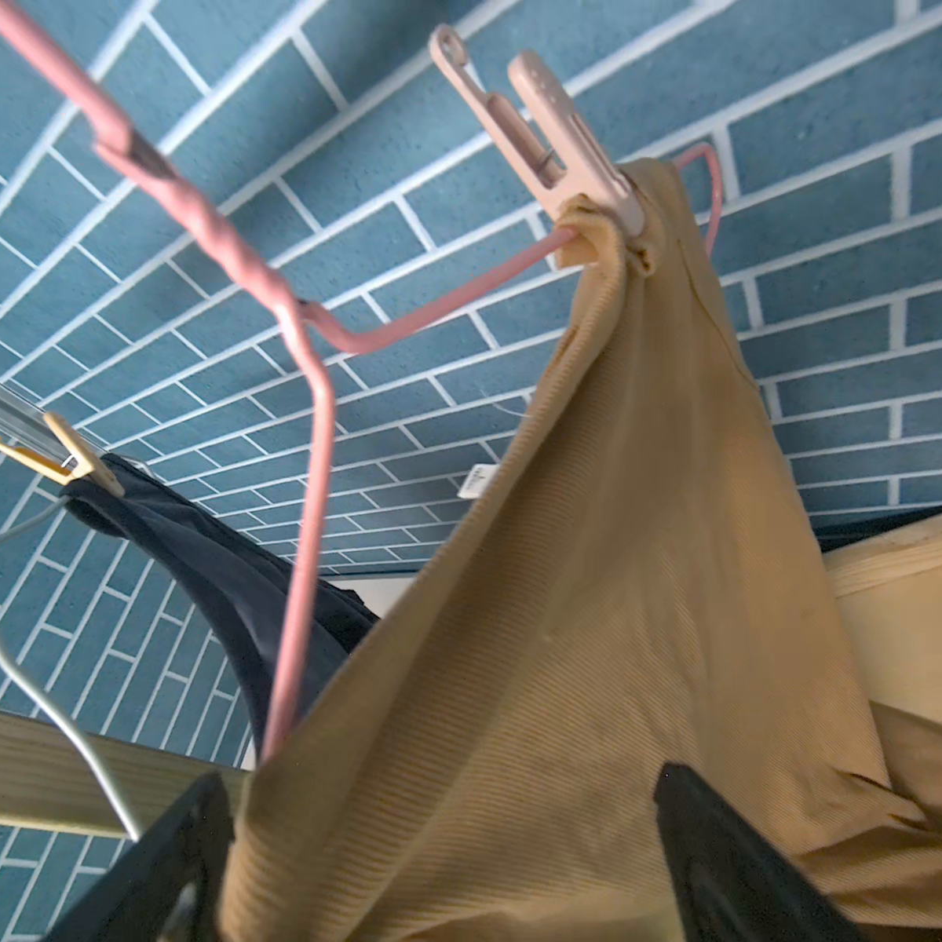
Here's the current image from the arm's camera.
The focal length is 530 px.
the clothespin seen at x=567, y=168 left-right relation to gripper: right
wrist image vertical delta from the gripper axis to the clothespin seen at x=567, y=168 (cm; positive means up): 9.6
remaining stroke from the fingertips to the clothespin seen at x=567, y=168 (cm): 9.8
